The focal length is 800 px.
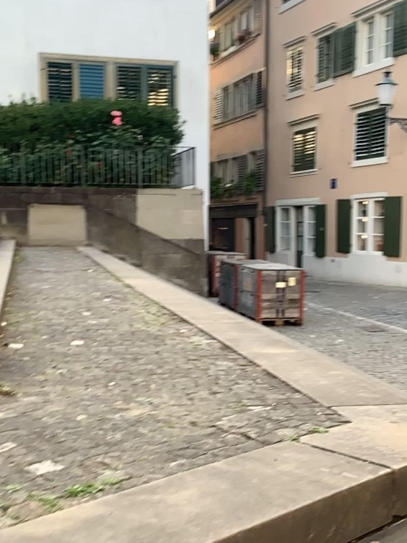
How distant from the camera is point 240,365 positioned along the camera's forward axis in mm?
3385

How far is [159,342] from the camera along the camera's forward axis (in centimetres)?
387

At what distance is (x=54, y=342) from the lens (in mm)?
3795

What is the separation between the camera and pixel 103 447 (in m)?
2.28

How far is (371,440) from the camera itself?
2.33 meters

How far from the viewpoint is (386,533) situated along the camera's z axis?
2.05m

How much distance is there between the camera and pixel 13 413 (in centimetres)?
259

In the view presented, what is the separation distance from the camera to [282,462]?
2.11 meters

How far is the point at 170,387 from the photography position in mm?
2964
